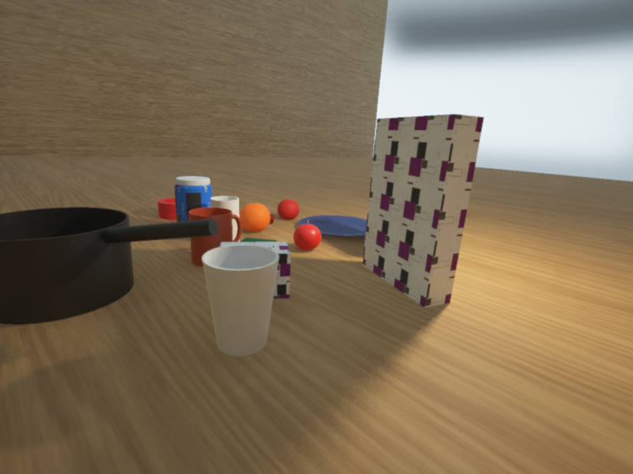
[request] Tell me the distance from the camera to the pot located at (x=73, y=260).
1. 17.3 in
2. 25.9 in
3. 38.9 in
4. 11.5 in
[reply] 1.
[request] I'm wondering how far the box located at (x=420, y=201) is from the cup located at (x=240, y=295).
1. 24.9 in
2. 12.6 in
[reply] 2.
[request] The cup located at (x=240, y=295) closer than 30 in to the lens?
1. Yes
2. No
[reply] 1.
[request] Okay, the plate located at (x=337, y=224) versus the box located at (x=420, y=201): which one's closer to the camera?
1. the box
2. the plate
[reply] 1.
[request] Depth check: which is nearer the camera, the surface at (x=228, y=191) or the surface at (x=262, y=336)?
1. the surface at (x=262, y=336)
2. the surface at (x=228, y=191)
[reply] 1.
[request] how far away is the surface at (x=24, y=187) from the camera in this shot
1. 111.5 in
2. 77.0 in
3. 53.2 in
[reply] 3.
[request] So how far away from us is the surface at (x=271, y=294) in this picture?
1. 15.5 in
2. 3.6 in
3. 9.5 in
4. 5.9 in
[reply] 1.
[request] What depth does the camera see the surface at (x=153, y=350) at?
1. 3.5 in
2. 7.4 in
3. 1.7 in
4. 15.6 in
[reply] 4.
